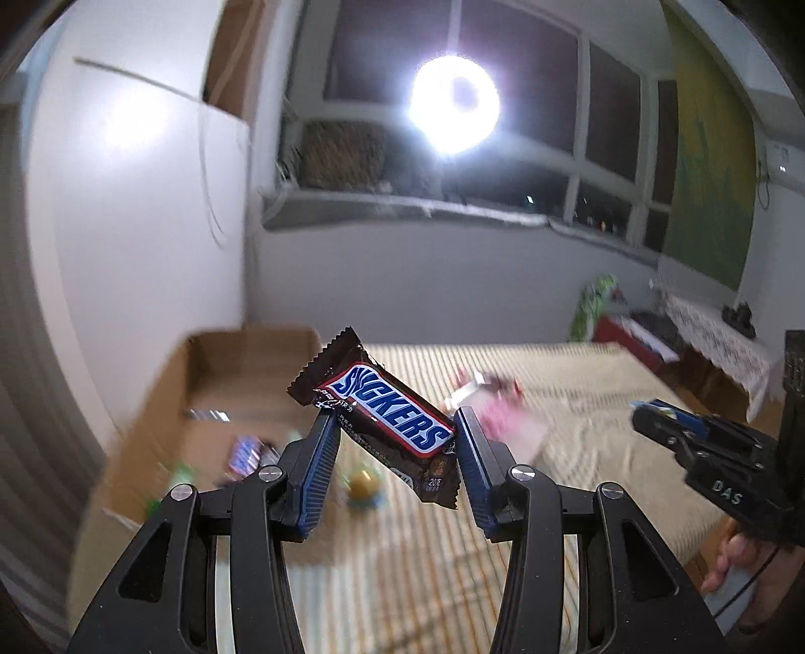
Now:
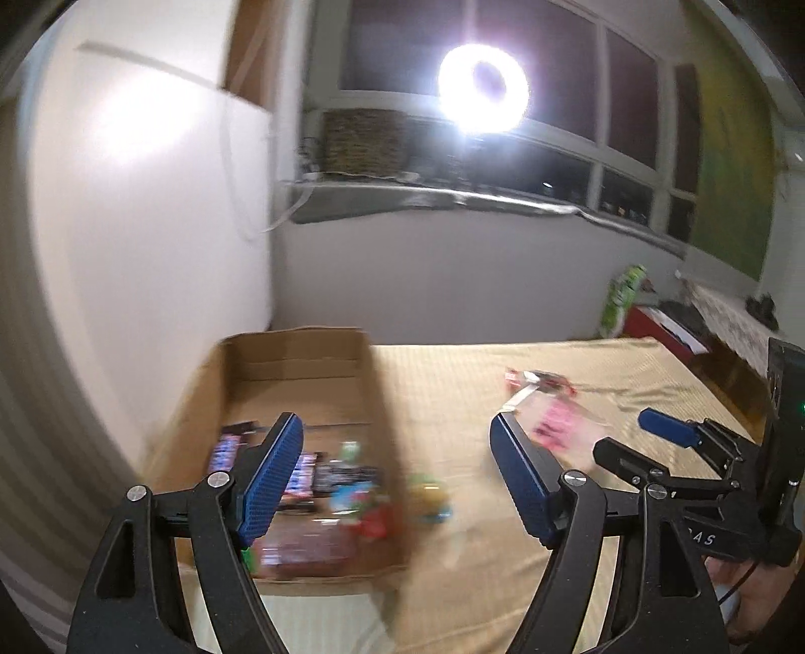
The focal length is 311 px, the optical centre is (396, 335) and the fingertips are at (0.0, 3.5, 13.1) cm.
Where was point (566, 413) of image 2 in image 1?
[506, 412]
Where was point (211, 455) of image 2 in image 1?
[171, 439]
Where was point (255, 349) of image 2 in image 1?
[217, 344]
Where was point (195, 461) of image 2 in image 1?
[156, 442]
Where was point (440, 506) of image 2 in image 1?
[374, 493]
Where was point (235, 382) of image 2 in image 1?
[197, 374]
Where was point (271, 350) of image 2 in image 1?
[232, 346]
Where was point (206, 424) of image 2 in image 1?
[169, 412]
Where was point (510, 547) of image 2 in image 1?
[441, 536]
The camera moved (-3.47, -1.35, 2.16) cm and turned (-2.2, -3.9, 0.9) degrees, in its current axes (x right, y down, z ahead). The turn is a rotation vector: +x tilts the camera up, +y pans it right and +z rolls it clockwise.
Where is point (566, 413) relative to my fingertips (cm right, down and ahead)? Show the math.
In image 1: (506, 412)
Lens distortion: too large to triangulate
Depth: about 26.2 cm
Right of the camera: about 16.6 cm
Down from the camera: about 7.6 cm
From the fingertips = (right, down, depth) - fingertips = (16.6, 7.6, 26.2) - (0.0, 3.5, 13.1) = (16.6, 4.1, 13.1) cm
Is that point where the fingertips would close? no
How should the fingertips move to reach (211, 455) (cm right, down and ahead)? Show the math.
In image 1: (171, 439)
Lens distortion: too large to triangulate
Depth: about 21.8 cm
Right of the camera: about -15.9 cm
Down from the camera: about 10.4 cm
From the fingertips = (right, down, depth) - fingertips = (-15.9, 10.4, 21.8) - (0.0, 3.5, 13.1) = (-15.9, 6.9, 8.7) cm
Is that point where the fingertips would close? no
